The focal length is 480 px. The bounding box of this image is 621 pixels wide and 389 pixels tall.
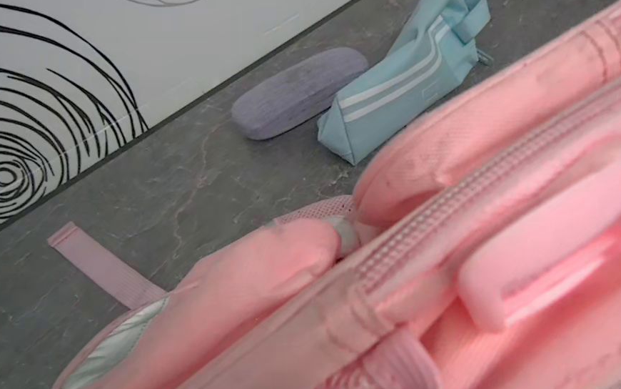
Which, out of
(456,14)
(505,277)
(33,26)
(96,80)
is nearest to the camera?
(505,277)

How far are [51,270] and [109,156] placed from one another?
154 mm

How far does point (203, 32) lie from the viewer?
2.066 feet

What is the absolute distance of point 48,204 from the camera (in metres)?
0.557

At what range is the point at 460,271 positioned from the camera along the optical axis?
8.3 centimetres

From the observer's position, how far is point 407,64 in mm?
442

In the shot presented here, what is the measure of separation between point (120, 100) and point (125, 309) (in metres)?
0.263

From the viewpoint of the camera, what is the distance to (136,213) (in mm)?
514

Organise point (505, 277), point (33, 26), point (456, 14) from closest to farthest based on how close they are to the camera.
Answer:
point (505, 277), point (456, 14), point (33, 26)

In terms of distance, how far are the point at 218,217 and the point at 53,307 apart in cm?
14.9

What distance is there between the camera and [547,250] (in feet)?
0.260

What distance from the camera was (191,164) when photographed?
1.779ft

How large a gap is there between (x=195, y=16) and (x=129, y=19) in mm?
73

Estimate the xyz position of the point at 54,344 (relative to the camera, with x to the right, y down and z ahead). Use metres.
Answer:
(-0.199, 0.113, 0.438)

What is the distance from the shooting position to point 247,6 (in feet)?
2.115

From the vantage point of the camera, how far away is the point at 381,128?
465 mm

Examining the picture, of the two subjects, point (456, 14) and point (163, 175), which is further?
point (163, 175)

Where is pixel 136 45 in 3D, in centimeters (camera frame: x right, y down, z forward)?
(-18.8, -15.8, 59.5)

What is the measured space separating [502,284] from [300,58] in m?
0.575

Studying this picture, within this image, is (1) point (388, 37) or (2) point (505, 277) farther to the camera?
(1) point (388, 37)

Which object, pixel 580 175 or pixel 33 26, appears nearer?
pixel 580 175

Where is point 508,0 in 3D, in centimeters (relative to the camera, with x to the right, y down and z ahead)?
(26.8, -24.5, 60.4)

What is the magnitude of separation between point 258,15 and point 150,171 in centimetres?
24.7
